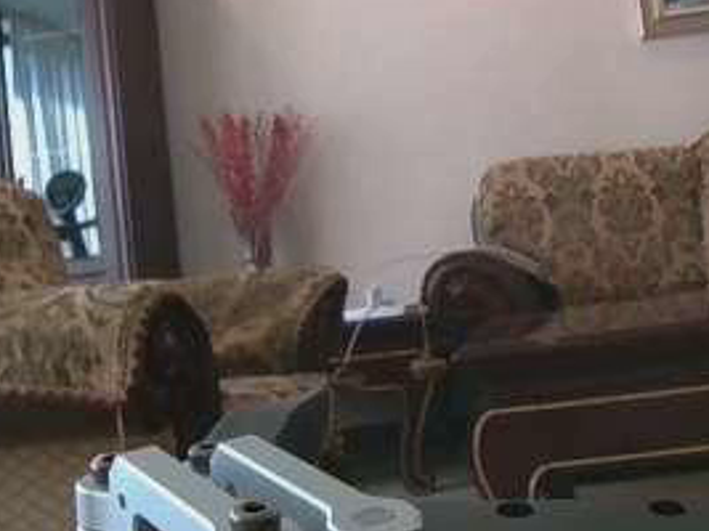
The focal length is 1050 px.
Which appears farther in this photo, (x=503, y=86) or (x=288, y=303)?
(x=503, y=86)

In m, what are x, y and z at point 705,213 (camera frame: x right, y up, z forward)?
(1.134, 0.162, 3.272)

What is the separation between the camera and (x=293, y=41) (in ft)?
12.863

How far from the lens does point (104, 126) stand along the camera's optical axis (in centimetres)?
365.7

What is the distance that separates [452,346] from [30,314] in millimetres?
1481

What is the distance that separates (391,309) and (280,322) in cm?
73.3

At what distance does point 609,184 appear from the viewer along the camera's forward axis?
3389 mm

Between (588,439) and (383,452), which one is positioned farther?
(383,452)

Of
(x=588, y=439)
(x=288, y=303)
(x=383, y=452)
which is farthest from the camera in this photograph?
(x=383, y=452)

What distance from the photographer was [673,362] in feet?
5.191

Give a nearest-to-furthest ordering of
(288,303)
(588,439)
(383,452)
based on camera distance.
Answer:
(588,439)
(288,303)
(383,452)

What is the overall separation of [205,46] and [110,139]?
58.1cm

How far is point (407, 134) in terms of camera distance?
3.830 m

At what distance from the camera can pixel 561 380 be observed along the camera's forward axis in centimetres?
162.1

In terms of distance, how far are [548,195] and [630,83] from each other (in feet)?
1.949

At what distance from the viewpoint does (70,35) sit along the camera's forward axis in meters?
3.692

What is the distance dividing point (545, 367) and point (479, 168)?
2220mm

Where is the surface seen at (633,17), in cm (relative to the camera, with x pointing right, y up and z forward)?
(100.9, 89.8, 365.0)

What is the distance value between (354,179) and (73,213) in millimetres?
964

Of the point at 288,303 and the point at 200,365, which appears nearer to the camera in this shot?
the point at 200,365

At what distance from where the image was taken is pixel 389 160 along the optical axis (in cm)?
384.6

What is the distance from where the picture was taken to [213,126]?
3.745 metres

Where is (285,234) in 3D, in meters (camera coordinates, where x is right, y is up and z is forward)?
(-0.240, 0.116, 3.929)
